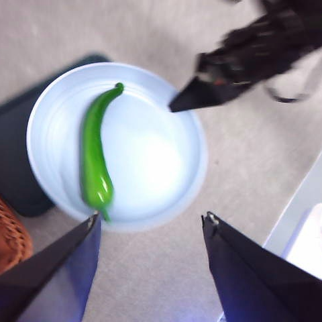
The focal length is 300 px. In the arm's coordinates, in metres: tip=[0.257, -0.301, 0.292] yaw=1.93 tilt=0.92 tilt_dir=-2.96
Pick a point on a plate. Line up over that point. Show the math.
Plate: at (155, 154)
Spot straight below the gripper: (103, 308)
Offset right in the picture ≈ 0.053 m
Offset up in the picture ≈ 0.189 m
Picture right, in the arm's axes = (cos(yaw), sin(yaw)) = (cos(1.93), sin(1.93)) = (-0.352, 0.936)
Picture up, in the arm's axes = (-sin(yaw), cos(yaw)) = (-0.936, -0.352)
Move = offset right * picture right + offset up * picture up = 0.053 * (-0.352, 0.936) + 0.189 * (-0.936, -0.352) = (-0.196, -0.017) m
Goal = tip + move = (0.257, -0.301) + (-0.196, -0.017) = (0.061, -0.318) m
Distance to move = sqrt((-0.196)^2 + (-0.017)^2) = 0.197 m
Lined up before the move (within 0.02 m)? 0.197 >= 0.02, so no
